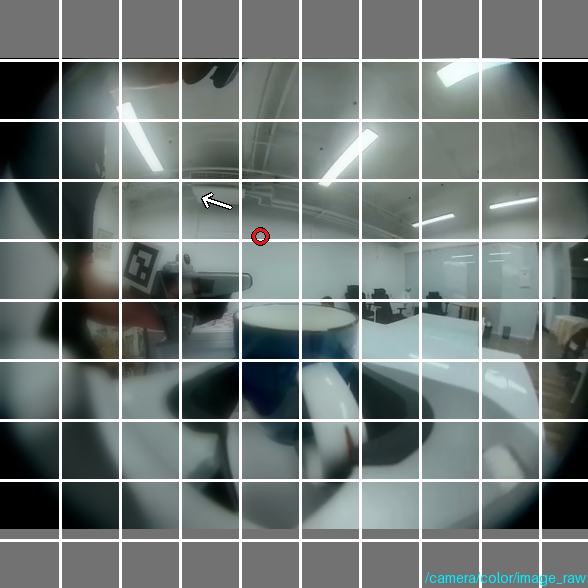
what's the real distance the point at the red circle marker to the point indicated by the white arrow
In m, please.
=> Around 1.49 m.
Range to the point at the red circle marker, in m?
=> Roughly 3.05 m from the viewpoint.
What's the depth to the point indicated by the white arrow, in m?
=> 2.22 m from the camera.
